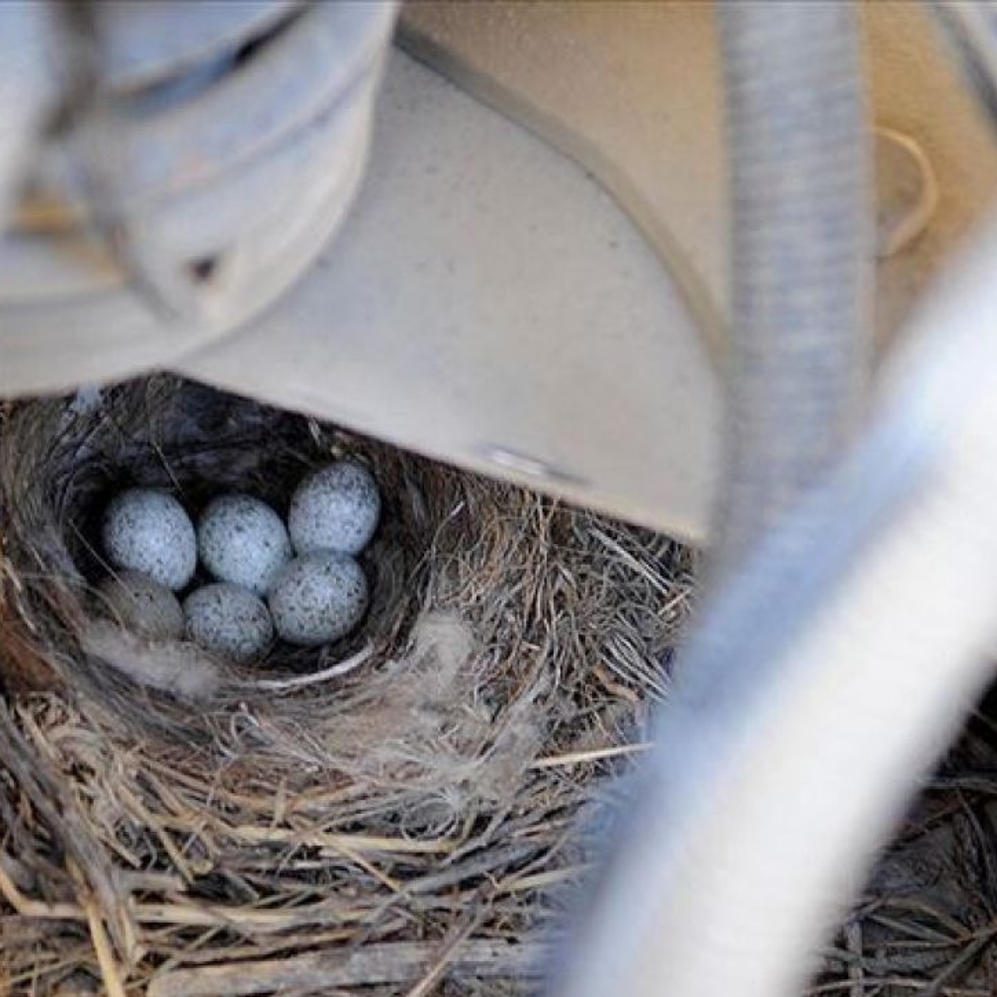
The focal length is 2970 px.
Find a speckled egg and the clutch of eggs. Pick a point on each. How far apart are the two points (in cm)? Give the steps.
Speckled egg: at (243, 543), depth ≈ 66.3 cm
Clutch of eggs: at (244, 563), depth ≈ 66.3 cm
Difference across the image ≈ 0.5 cm
Depth difference = 66.3 − 66.3 = 0.0 cm
Straight-line distance = √(difference across the image² + depth difference²) = √(0.5² + 0.0²) = 0.5 cm
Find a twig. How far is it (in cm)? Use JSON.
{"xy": [342, 968], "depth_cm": 57.9}
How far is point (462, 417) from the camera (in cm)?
41.7
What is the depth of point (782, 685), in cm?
32.9
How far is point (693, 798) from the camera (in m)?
0.332
